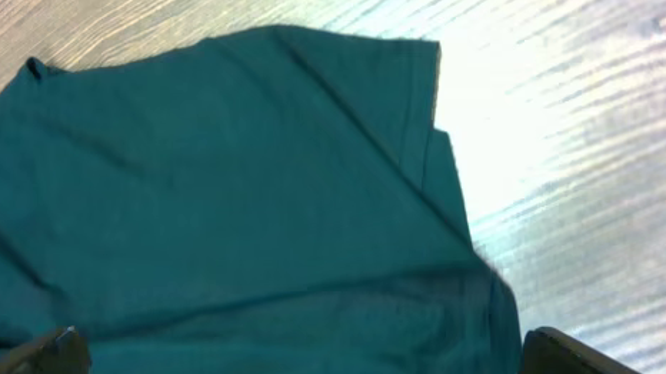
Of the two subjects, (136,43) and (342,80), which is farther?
(136,43)

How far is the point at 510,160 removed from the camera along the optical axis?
1.105 feet

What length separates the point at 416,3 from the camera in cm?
35.7

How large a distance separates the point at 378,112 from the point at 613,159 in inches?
6.42

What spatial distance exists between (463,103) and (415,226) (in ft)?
0.319

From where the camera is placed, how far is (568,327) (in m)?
0.325

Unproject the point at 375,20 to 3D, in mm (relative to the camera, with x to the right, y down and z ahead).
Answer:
(33, -131, 364)

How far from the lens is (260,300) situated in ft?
1.247

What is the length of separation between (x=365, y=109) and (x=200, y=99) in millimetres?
146

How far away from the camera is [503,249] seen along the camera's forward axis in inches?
13.23

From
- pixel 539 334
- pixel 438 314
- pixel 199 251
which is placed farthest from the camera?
pixel 199 251

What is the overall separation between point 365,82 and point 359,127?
0.036 meters

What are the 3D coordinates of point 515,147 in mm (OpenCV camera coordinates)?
(129, -28, 336)

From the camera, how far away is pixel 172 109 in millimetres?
406

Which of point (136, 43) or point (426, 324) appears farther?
point (136, 43)

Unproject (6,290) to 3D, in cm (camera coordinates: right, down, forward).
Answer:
(-32.8, 10.4, 44.4)

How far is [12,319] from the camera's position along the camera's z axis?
0.441 meters

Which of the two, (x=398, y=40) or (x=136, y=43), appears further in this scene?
(x=136, y=43)

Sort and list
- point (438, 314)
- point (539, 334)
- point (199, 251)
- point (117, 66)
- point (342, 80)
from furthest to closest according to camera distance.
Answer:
point (117, 66) → point (199, 251) → point (342, 80) → point (438, 314) → point (539, 334)

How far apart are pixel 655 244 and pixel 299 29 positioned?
297mm

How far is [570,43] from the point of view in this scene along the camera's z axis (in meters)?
0.330

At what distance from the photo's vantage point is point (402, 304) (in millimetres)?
350

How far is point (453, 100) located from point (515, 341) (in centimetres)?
17.6
